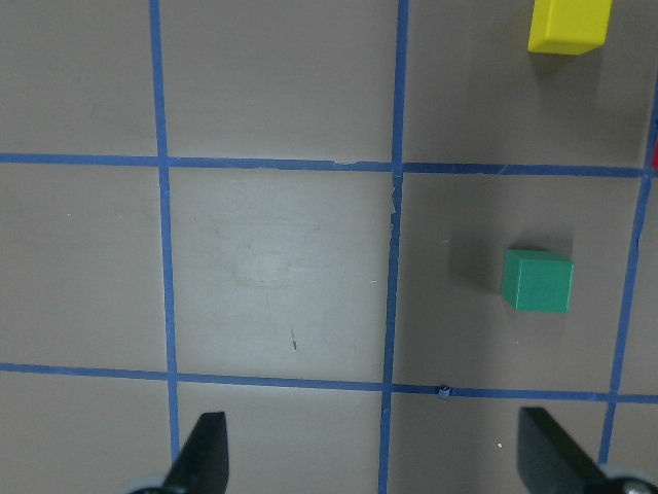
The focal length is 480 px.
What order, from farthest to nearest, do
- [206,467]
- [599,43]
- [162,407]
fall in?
1. [162,407]
2. [599,43]
3. [206,467]

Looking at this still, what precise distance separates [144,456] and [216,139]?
38.4cm

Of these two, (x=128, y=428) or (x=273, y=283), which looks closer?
(x=273, y=283)

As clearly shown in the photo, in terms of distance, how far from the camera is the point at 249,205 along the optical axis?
19.37 inches

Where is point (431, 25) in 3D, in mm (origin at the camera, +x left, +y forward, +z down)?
(-86, 440, -202)

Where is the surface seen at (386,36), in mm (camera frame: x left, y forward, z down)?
(-45, 445, -194)

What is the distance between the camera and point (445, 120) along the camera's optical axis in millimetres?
460

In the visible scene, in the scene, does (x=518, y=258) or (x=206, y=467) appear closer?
(x=206, y=467)

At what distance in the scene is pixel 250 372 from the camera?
21.13 inches

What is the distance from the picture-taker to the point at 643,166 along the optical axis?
459 mm

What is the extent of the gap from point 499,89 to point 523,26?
57 millimetres

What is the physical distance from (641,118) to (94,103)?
20.76 inches

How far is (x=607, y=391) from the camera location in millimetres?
515

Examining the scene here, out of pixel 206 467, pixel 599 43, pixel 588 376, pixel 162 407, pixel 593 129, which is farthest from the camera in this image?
pixel 162 407

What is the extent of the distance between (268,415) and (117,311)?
0.671ft

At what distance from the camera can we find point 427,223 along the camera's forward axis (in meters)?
0.485

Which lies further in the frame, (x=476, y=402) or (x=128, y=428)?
(x=128, y=428)

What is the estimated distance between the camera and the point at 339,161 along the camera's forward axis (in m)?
0.476

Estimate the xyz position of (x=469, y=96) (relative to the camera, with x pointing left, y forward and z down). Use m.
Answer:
(-0.124, 0.454, -0.141)

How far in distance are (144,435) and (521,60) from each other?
0.573 meters

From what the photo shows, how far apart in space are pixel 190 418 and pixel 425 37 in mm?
477

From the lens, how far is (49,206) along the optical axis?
1.660ft

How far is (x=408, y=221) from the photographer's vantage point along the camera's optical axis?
486 mm
